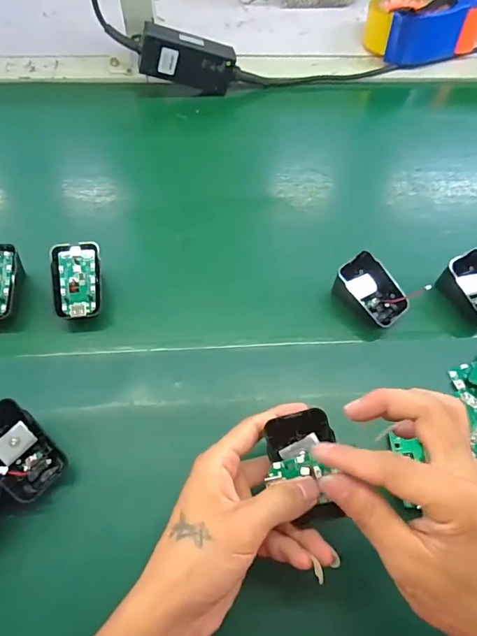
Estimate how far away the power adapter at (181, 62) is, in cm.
54.8
